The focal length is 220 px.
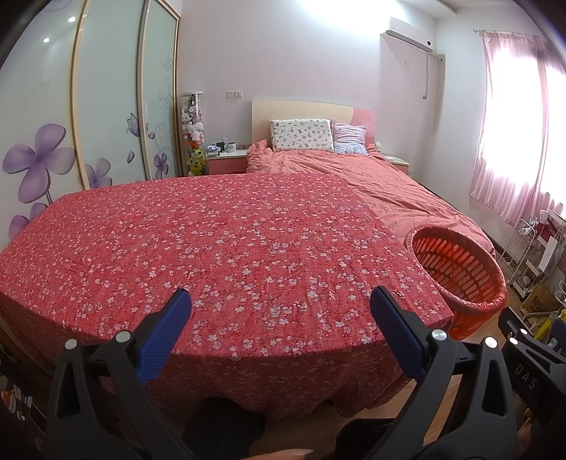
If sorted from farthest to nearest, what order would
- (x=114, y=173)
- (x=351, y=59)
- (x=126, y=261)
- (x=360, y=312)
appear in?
(x=351, y=59), (x=114, y=173), (x=126, y=261), (x=360, y=312)

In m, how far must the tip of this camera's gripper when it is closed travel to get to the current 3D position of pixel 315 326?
0.135

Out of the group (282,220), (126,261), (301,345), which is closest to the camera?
(301,345)

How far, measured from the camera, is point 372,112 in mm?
2250

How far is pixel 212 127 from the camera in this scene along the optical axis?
218.4 centimetres

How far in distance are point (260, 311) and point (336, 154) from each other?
209.8 cm

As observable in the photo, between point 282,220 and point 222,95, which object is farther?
point 222,95

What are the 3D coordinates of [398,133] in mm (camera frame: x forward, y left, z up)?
(2464, -1589, 1330)

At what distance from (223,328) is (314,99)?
2563 mm

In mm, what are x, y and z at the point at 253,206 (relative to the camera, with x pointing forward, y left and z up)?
(481, 64, 55)

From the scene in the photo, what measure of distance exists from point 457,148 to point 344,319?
10.181ft

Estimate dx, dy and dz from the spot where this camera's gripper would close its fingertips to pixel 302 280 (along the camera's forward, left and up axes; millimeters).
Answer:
(169, -28, -34)

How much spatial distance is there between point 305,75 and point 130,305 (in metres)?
2.601

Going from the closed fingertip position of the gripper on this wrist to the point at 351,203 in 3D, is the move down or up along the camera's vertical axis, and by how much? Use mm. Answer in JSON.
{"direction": "up", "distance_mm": 103}

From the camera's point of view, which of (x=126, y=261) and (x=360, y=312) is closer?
(x=360, y=312)

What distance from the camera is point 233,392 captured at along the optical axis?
24.2 centimetres

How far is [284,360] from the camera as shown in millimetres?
206

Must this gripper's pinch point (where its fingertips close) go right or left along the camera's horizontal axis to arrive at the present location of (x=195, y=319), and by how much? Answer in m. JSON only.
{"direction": "left", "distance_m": 0.104}

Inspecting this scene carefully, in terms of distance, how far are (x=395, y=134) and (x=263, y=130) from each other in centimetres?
177.6

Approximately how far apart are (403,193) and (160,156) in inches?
82.41

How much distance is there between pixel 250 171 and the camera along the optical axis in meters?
1.625

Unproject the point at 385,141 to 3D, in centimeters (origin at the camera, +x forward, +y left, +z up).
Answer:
(251.4, -137.5, 119.8)

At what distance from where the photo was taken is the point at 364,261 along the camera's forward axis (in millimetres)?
334

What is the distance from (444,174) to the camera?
2349 millimetres

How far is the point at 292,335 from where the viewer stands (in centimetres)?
22.5

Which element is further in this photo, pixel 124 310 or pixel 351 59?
pixel 351 59

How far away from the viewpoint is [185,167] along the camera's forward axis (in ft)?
7.581
